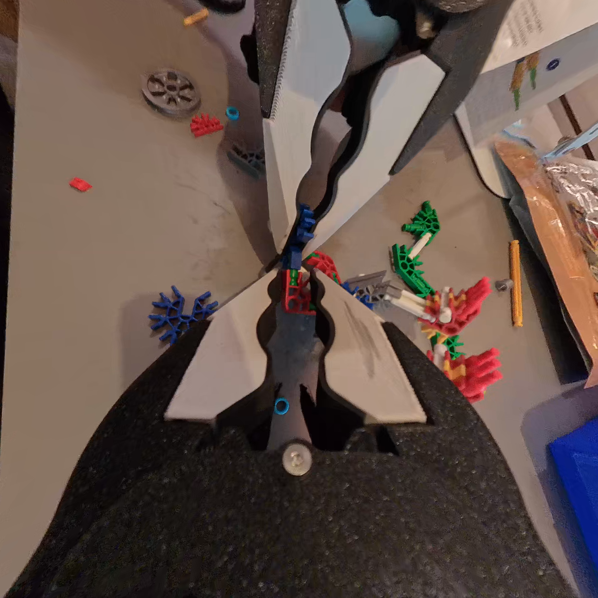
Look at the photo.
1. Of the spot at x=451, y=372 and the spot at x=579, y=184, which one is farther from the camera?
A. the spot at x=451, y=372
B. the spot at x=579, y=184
B.
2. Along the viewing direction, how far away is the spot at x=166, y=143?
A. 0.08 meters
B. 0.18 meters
B.
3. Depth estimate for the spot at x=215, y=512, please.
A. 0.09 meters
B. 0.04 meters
B.
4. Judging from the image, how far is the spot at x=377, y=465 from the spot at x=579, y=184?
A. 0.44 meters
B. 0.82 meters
A.
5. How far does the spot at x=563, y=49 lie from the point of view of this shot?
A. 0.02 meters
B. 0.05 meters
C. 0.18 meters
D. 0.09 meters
C.
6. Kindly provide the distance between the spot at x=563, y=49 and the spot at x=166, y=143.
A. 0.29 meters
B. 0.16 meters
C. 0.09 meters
A.
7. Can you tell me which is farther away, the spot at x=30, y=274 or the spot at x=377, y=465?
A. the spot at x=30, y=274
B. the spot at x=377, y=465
A.
